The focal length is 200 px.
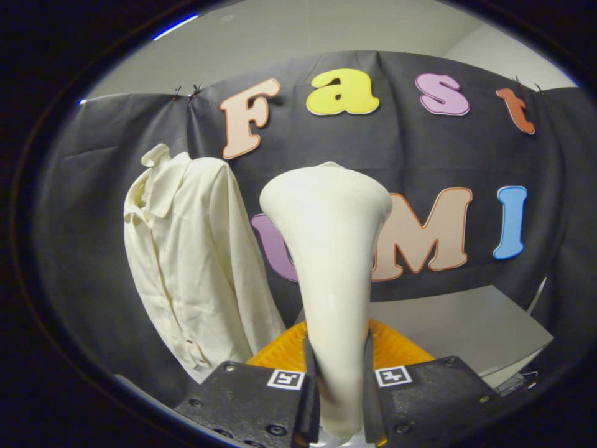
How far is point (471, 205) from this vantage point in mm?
431

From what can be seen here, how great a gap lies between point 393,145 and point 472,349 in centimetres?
61.2

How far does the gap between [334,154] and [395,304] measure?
50.7cm

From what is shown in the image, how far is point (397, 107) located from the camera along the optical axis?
18.06 inches

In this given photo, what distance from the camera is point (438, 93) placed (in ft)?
1.285

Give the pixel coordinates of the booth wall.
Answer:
[561,187]

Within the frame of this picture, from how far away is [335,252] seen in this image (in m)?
0.111

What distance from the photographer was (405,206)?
50.5 centimetres

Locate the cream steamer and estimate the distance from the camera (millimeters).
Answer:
(329, 262), 110 millimeters

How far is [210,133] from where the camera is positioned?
2.259ft

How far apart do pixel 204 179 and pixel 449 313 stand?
1.935 ft

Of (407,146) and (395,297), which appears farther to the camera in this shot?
(395,297)

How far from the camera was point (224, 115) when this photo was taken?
25.83 inches

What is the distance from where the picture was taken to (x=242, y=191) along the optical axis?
669 millimetres

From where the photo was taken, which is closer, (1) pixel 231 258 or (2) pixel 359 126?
(1) pixel 231 258

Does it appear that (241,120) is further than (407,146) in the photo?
Yes

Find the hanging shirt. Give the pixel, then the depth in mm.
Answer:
(194,262), 289 mm

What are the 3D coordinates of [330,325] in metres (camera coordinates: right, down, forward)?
(0.015, 0.064, 0.096)

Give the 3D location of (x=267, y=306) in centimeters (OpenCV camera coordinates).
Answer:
(-6.3, 17.0, 33.6)

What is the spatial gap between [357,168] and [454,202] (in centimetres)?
31.4
